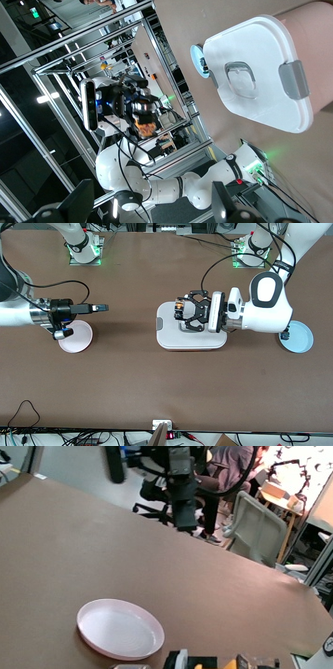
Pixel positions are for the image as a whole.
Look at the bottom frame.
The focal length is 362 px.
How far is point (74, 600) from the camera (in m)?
0.79
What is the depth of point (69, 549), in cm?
96.2
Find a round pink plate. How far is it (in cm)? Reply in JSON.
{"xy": [121, 628], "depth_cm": 77.3}
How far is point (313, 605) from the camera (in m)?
1.42
